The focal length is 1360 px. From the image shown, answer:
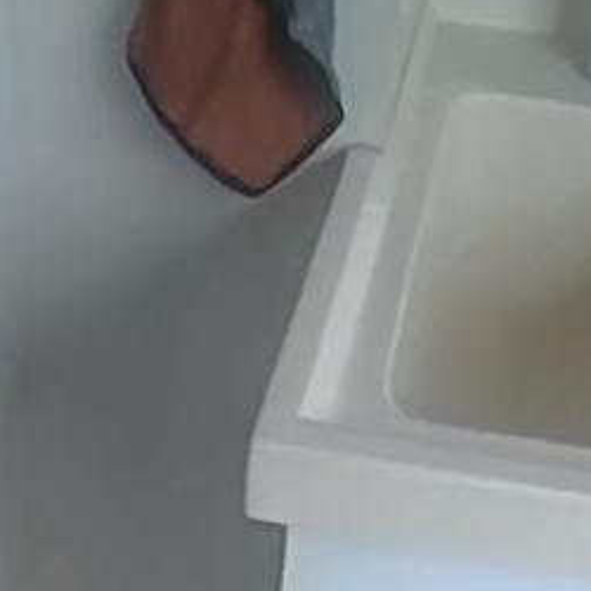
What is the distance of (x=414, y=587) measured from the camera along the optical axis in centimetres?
73.6

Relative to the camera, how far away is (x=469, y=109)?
1019 millimetres

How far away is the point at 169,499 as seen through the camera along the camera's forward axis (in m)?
1.18

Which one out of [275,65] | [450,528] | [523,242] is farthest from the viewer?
[523,242]

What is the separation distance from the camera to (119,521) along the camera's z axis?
1193 mm

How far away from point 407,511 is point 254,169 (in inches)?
11.61

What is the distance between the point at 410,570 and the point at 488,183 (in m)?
0.40

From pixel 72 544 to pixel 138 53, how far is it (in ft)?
1.69

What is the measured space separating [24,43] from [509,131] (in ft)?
1.14

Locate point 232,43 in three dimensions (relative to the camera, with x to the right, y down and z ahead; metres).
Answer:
(-0.037, -0.151, 0.834)

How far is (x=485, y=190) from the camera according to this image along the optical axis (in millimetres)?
1038

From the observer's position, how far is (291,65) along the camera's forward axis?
836 mm

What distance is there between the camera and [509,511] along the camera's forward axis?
0.67m

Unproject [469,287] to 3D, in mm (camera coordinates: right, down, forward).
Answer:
(140, -7, 1088)

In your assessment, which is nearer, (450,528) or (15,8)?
(450,528)

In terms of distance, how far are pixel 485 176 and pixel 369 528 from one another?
1.373 feet

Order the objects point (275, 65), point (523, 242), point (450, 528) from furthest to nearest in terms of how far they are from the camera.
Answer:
point (523, 242)
point (275, 65)
point (450, 528)

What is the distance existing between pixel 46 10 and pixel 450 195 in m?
0.34

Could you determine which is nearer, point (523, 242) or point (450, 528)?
point (450, 528)

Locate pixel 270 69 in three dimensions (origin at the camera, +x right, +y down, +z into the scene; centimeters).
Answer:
(-1.5, -13.7, 84.0)

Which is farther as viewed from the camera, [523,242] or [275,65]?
[523,242]

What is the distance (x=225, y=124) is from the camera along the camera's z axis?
2.843ft

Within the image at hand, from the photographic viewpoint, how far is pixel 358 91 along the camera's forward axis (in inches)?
34.70
